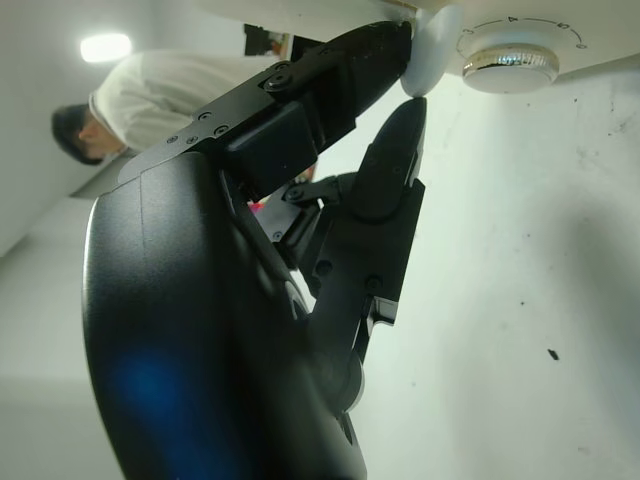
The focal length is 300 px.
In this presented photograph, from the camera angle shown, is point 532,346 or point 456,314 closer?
point 532,346

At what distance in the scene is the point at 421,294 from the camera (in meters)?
0.115

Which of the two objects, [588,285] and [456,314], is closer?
[588,285]

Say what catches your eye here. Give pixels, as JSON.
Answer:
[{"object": "dial", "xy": [510, 60]}, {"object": "white lever", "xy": [431, 45]}]

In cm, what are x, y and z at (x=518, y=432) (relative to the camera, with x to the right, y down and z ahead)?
(5.0, 4.9, 7.1)

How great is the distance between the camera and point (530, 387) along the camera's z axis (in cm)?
6.9

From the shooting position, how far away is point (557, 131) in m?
0.066

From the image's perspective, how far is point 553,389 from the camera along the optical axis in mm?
63

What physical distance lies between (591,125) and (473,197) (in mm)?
34

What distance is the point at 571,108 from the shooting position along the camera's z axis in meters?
0.063

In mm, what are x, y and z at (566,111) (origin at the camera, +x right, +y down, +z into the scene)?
(56, -26, 64)

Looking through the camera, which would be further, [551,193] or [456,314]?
[456,314]

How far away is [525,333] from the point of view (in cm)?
7.1

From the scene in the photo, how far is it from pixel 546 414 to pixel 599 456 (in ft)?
0.040

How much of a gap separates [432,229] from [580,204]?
0.052m

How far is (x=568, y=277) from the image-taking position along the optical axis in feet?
0.203

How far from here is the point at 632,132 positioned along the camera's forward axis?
0.051m
